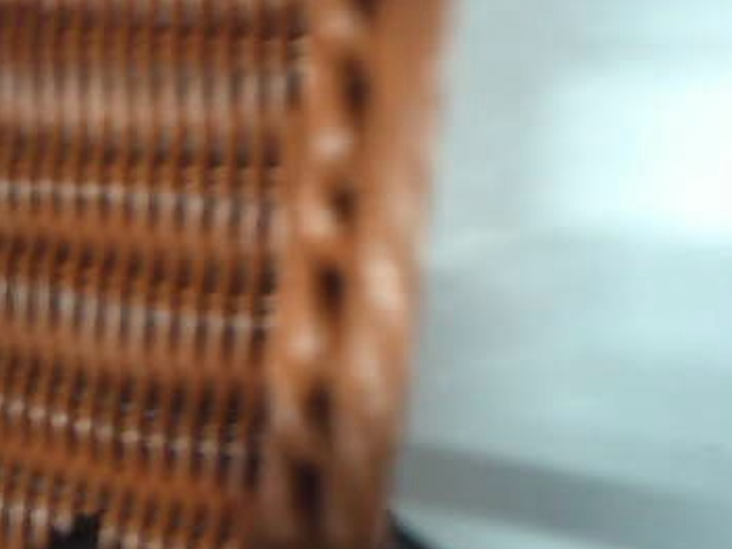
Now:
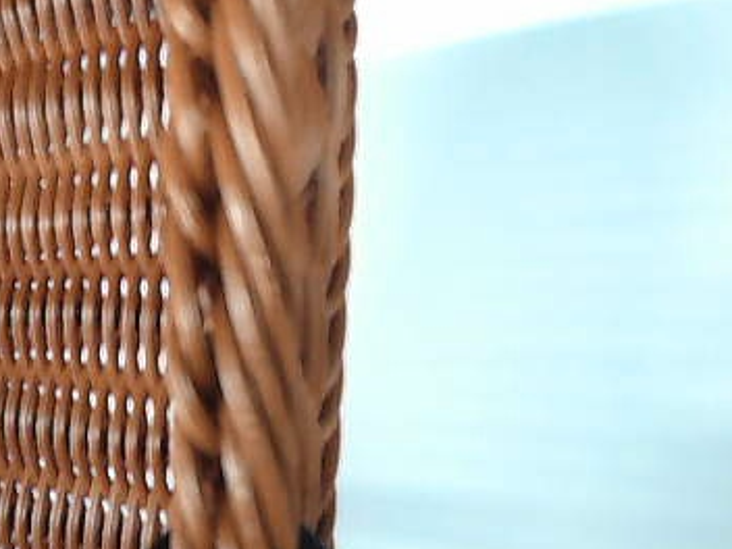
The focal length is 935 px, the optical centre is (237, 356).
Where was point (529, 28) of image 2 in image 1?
out of view
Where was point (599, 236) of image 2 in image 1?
out of view
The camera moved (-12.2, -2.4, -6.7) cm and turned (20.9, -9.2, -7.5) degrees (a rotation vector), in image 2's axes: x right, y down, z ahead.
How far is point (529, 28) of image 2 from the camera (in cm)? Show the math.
Same point in image 1: out of view, so can't triangulate
Depth by eye ≈ 37.4 cm
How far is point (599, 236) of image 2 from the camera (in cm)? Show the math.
Same point in image 1: out of view, so can't triangulate
Depth by eye ≈ 32.2 cm
